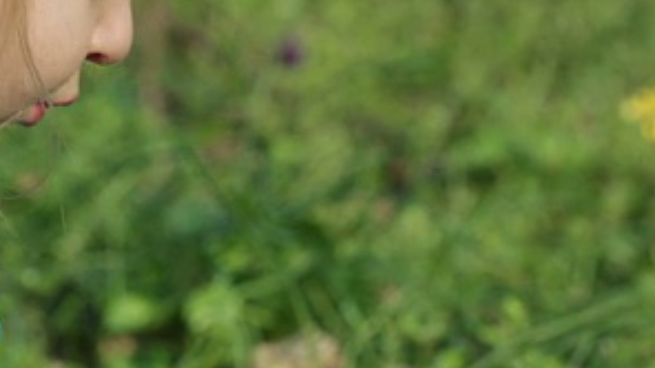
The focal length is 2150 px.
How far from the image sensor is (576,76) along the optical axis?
3.84 m

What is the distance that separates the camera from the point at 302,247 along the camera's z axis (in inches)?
113

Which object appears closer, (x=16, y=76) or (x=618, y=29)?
(x=16, y=76)

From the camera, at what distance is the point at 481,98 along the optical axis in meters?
3.71

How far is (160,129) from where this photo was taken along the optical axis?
3.38m

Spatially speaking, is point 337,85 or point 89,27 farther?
point 337,85

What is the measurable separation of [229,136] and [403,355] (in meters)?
0.74

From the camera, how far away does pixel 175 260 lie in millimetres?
2934

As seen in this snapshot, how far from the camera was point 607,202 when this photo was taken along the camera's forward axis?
333 cm

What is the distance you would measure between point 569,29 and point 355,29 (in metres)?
0.40

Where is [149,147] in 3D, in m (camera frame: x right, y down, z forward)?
(-0.25, -0.05, 3.06)

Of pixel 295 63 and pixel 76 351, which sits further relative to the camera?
pixel 295 63

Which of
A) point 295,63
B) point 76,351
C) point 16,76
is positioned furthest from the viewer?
point 295,63

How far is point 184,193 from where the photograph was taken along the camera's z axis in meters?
3.06

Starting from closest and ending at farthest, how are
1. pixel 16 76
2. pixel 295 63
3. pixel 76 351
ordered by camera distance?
1. pixel 16 76
2. pixel 76 351
3. pixel 295 63

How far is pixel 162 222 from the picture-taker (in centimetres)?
298

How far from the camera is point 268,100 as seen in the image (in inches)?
141

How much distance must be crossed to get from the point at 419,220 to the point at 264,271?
0.34m

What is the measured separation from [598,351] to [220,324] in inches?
19.0

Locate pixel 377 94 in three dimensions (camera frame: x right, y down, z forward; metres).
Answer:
(0.09, -0.16, 3.73)

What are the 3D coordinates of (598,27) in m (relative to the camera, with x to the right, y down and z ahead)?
(0.50, -0.29, 3.99)

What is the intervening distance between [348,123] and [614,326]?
908 millimetres

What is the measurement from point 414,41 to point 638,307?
123 cm
